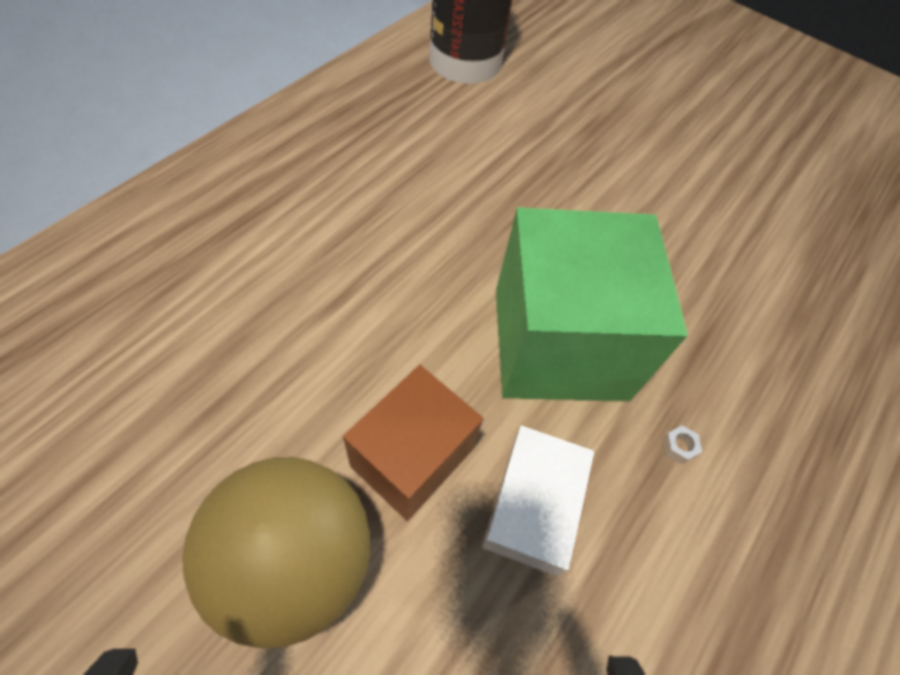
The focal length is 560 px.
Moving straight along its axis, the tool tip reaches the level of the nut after 5.0 inches.
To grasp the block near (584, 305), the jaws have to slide right.
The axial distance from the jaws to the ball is 1.8 inches.
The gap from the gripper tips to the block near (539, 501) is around 4.4 inches.
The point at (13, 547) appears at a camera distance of 7.8 inches.
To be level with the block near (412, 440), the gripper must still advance 3.6 inches.
